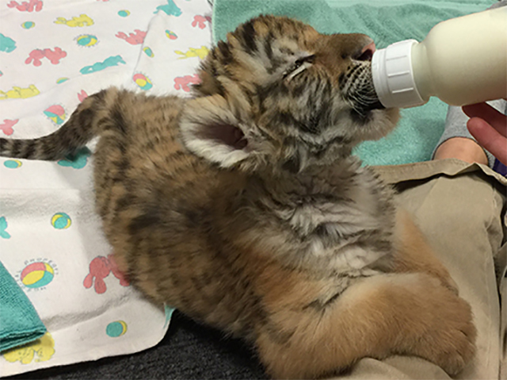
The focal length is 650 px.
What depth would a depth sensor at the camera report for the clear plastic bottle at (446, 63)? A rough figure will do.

About 0.39 meters

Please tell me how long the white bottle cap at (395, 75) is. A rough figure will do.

About 0.04 meters

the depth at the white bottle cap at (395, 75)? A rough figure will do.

About 0.41 meters

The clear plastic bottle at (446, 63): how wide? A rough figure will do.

About 0.05 meters

